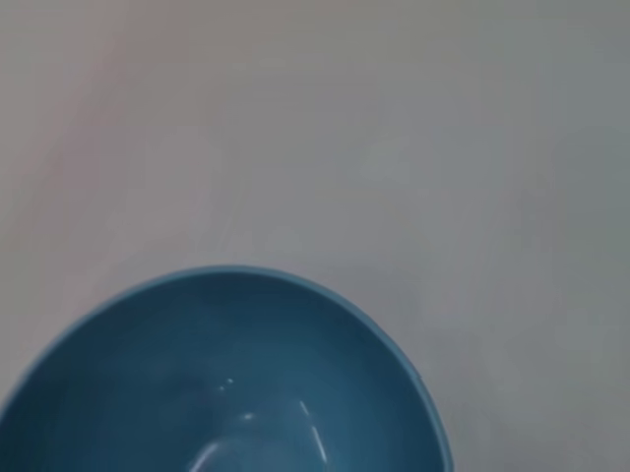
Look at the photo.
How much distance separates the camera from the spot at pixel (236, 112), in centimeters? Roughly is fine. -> 33 cm.
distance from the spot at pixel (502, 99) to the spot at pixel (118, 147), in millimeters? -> 205 mm.
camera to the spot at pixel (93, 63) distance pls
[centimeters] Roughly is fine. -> 36 cm.
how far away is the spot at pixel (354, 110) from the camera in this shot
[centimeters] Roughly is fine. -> 32 cm.
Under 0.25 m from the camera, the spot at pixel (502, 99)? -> No.
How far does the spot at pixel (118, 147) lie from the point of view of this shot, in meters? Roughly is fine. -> 0.32 m.
